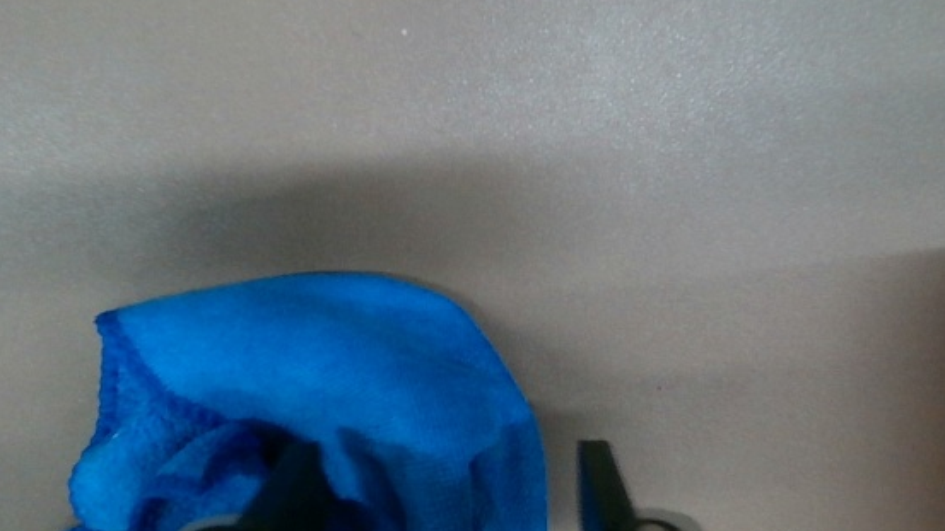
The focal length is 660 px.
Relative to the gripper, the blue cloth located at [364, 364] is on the left.
